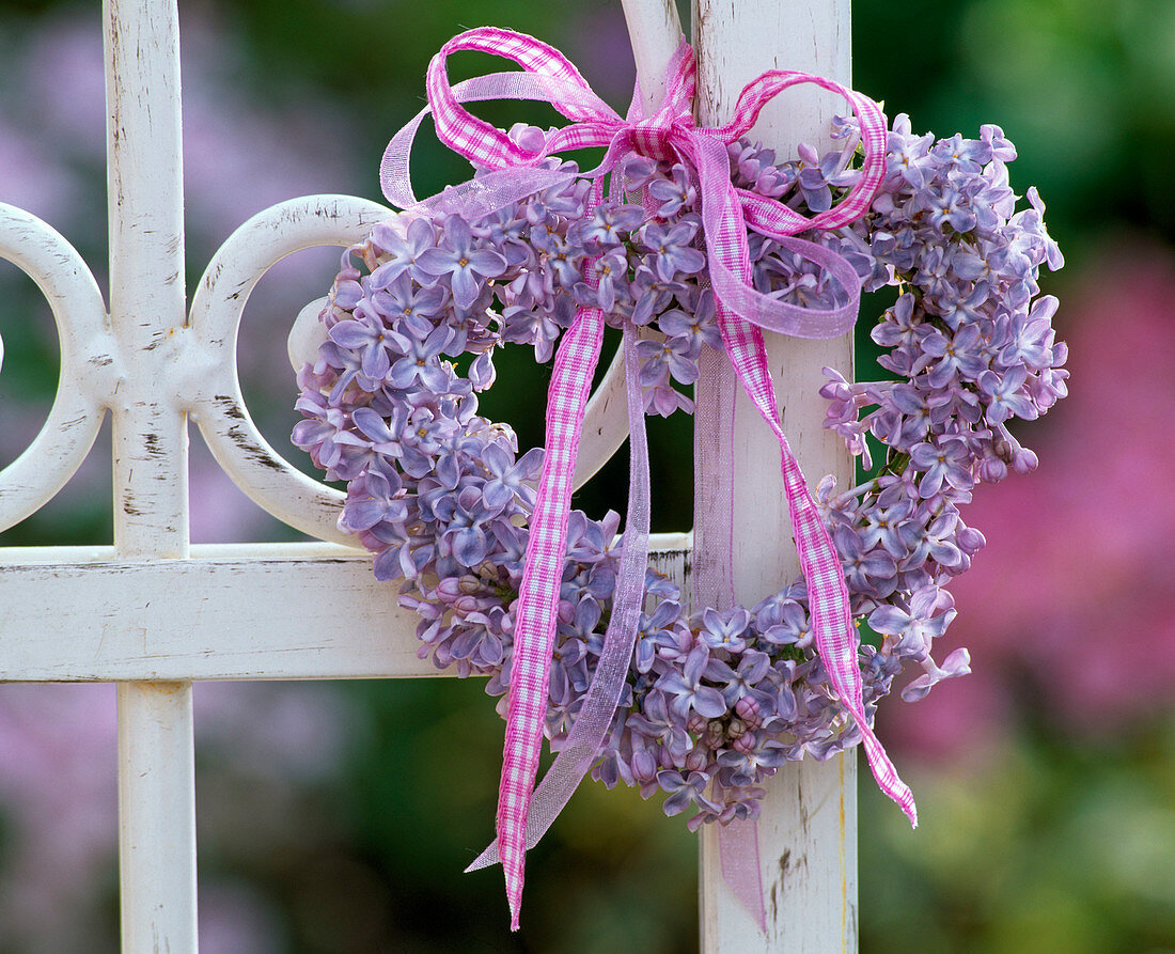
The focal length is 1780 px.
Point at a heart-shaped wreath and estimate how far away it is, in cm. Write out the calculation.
Position in the image: (662, 285)
Endpoints: (345, 509), (1062, 356)
Size in pixels = √((1062 − 345)² + (509 − 356)²) = 733 px
Physical size ≈ 16.0 cm
Depth = focal length × physical size / size in pixels = 1780 × 16.0 / 733 = 38.9 cm
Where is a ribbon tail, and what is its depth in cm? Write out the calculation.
Position in the image: (544, 599)
Endpoints: (512, 928), (586, 308)
Size in pixels = √((586 − 512)² + (928 − 308)²) = 624 px
Physical size ≈ 13.4 cm
Depth = focal length × physical size / size in pixels = 1780 × 13.4 / 624 = 38.2 cm
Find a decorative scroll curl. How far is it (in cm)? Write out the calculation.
Position in the image: (221, 353)
Endpoints: (254, 501), (280, 202)
Size in pixels = √((280 − 254)² + (501 − 202)²) = 300 px
Physical size ≈ 6.8 cm
Depth = focal length × physical size / size in pixels = 1780 × 6.8 / 300 = 40.3 cm
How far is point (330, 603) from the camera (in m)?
0.409
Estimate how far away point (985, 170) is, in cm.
39.1
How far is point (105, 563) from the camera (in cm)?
40.6
